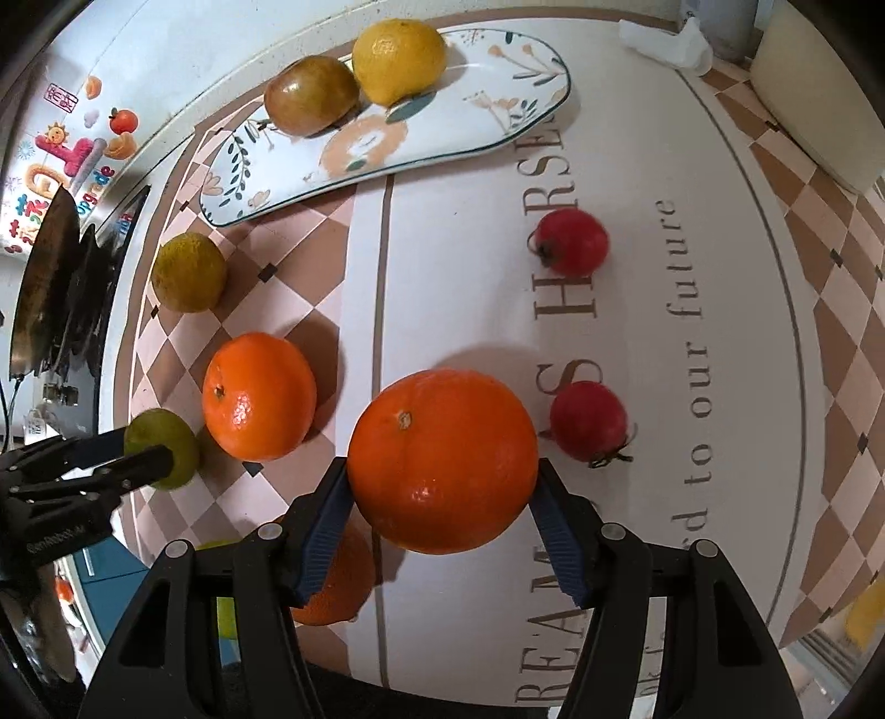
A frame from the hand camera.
Query: Could you tell me the width of the large orange at pixel <443, 448>?
Result: About 5.6 centimeters.
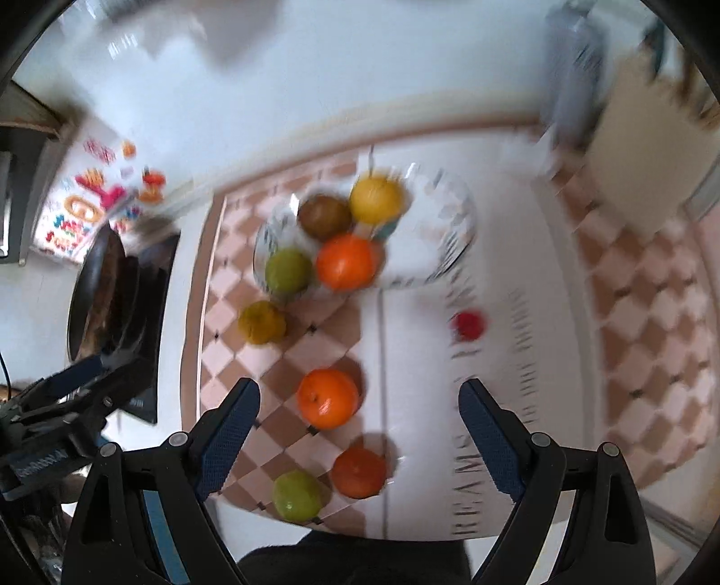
Query: Could you tell me the width of the darker orange fruit at pixel <346, 265>?
Result: About 6.2 centimeters.
